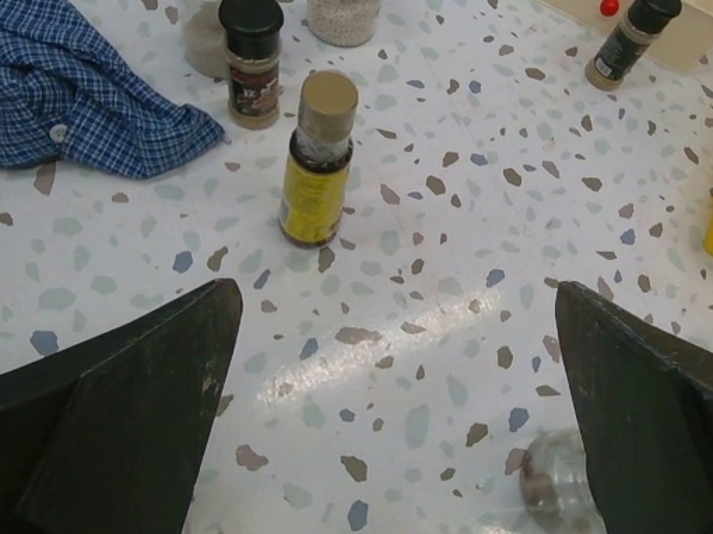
How far does the camera sit from the black-lidded jar seen at x=252, y=17?
A: 34.7 cm B: 65.1 cm
A
would the yellow-capped sauce bottle seen at x=320, y=157 be more than 5 cm across
A: No B: Yes
A
From where this photo was taken, how far away is the yellow-capped sauce bottle seen at x=320, y=157?
A: 49.3 cm B: 29.9 cm C: 18.2 cm D: 11.0 cm
B
